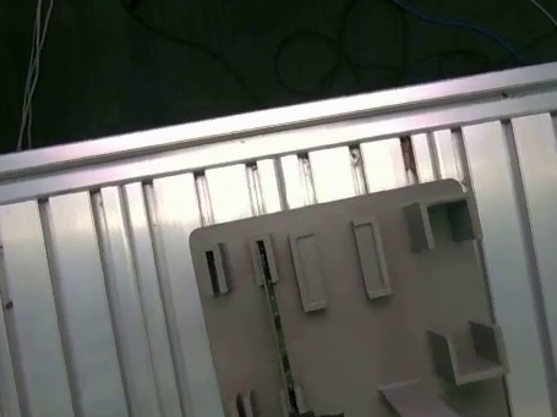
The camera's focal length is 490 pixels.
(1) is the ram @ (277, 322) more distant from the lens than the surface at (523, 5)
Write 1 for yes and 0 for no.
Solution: 0
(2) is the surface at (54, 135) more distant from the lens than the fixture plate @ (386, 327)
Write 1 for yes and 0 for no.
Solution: 1
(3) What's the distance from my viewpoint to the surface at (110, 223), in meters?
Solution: approx. 0.37 m
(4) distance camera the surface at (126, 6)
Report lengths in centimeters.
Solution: approx. 124 cm
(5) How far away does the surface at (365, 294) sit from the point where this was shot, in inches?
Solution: approx. 14 in
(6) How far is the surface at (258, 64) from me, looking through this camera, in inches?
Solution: approx. 48 in
